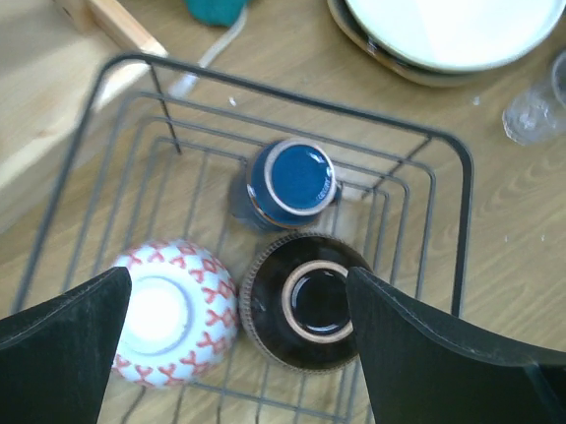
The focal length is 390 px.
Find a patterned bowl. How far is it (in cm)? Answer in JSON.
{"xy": [179, 329], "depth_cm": 25.2}
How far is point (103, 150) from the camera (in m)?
0.353
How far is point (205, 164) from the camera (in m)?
0.356
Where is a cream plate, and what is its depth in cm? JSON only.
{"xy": [444, 29], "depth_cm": 33.6}
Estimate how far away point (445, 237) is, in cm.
35.6
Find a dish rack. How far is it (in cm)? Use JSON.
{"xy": [157, 181], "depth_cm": 35.0}
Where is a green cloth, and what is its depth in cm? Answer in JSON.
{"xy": [215, 6], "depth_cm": 36.3}
